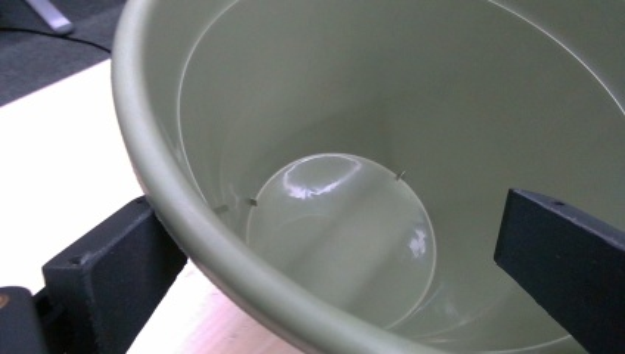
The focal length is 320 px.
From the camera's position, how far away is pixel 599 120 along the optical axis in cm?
15.3

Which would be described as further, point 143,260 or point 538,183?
point 538,183

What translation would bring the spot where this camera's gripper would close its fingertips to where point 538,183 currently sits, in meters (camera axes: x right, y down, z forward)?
(0.110, -0.004, 0.054)

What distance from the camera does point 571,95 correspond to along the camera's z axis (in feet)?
0.535

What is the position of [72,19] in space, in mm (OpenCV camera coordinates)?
(-1057, -694, 1400)

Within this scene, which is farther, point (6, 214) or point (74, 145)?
point (74, 145)

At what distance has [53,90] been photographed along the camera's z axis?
327mm

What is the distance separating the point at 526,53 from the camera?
0.171m

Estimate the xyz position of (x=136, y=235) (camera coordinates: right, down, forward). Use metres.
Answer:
(-0.036, 0.012, 0.064)

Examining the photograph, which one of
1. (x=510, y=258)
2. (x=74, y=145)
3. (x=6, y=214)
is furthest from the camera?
(x=74, y=145)

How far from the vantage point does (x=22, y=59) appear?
1.285 metres

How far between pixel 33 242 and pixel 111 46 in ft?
4.619

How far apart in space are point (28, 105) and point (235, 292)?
14.97 inches

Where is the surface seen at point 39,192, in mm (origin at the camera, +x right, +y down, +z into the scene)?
(-234, 13, 271)

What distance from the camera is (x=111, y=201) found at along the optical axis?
10.74 inches

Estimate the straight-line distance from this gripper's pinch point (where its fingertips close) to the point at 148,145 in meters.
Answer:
0.064

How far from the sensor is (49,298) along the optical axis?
53mm

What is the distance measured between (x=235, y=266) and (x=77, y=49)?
5.621 ft

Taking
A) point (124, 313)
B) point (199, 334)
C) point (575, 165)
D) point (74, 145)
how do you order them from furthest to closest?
point (74, 145) → point (199, 334) → point (575, 165) → point (124, 313)

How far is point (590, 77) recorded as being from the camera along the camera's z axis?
157 mm

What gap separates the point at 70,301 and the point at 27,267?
0.855ft

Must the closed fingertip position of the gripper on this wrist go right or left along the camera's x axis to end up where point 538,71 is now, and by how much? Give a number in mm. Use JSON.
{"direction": "right", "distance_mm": 111}

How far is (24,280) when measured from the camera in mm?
236

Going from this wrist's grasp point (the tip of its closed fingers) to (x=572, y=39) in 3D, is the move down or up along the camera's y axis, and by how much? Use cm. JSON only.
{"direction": "up", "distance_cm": 7.7}

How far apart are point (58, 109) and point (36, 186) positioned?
0.286ft

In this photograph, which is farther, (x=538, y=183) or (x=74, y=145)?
(x=74, y=145)

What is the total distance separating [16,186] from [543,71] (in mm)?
395
